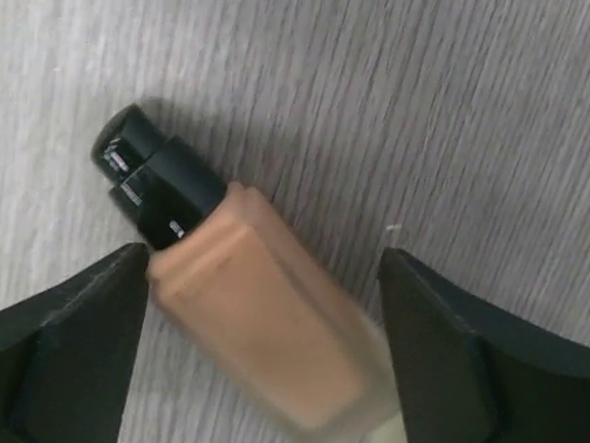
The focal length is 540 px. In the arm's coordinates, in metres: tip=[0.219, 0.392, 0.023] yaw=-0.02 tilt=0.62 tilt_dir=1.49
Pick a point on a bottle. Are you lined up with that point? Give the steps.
Bottle: pixel (233, 277)
Where the gripper would land if lowered vertically: (260, 259)
Gap right in the picture ≈ -0.006 m
Gap up in the picture ≈ 0.007 m, after correcting for the viewing angle (in raw pixels, the point is below the landing spot)
Picture right, in the arm's axes = (cos(yaw), sin(yaw)) = (cos(-0.02), sin(-0.02)) = (1.000, -0.020)
Picture up, in the arm's axes = (-sin(yaw), cos(yaw)) = (0.020, 1.000)
Move = gap right · picture right + gap up · picture up = -0.006 · (1.000, -0.020) + 0.007 · (0.020, 1.000) = (-0.006, 0.007) m
New position = tip + move = (0.219, 0.392) + (-0.006, 0.007) = (0.213, 0.399) m
Distance to move = √((-0.006)² + 0.007²) = 0.009 m
Lined up (within 0.02 m)? 0.009 < 0.02, so yes
